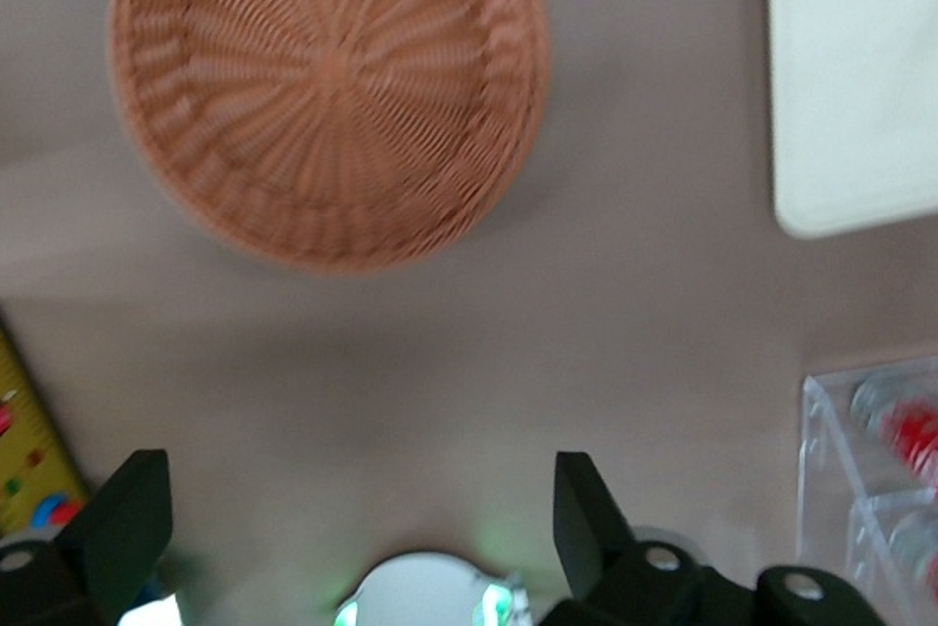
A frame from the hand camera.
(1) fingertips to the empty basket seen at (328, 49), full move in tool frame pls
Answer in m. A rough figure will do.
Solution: left: 0.05; up: 0.14; forward: 0.34
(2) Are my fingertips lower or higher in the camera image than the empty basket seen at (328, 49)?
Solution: lower
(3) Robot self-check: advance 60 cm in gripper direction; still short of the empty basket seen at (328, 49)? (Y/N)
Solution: N
